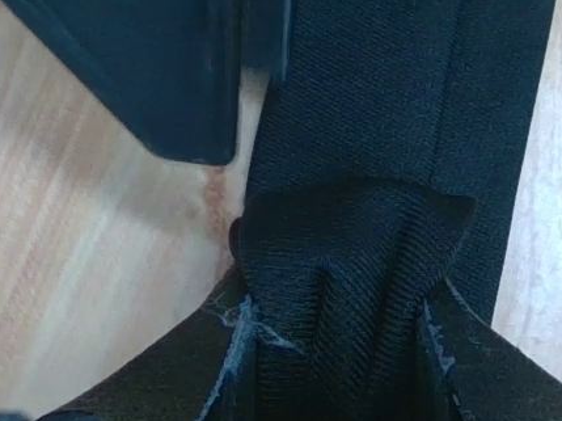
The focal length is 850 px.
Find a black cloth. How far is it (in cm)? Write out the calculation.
Pixel: (392, 135)
Edge pixels: (290, 52), (534, 101)
Span in pixels = √((534 − 290)² + (101 − 52)²) = 249 px
Physical span ≈ 4.7 cm
Distance from the camera = focal length × physical span ÷ span in pixels = 850 × 4.7 ÷ 249 = 16.0 cm
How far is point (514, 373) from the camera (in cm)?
9.3
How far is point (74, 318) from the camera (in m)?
0.152
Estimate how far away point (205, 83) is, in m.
0.113
